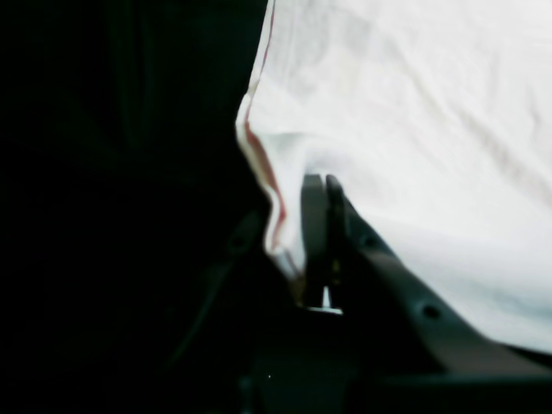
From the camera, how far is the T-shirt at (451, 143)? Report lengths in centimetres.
Maybe 28.1 centimetres.
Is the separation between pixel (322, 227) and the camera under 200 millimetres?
Yes
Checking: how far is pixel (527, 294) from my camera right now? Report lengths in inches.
About 7.8 inches from the camera.
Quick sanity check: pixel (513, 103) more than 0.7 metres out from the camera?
No
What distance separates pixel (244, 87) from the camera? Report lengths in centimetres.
Somewhere near 30.1 centimetres.
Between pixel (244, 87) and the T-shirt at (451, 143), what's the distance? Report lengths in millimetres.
204 millimetres
